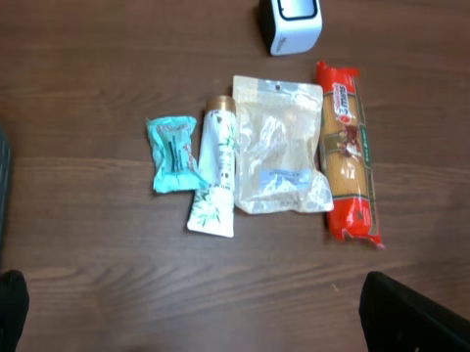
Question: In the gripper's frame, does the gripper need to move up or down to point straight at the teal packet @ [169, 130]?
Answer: down

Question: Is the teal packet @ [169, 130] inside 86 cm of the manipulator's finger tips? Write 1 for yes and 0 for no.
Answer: 1

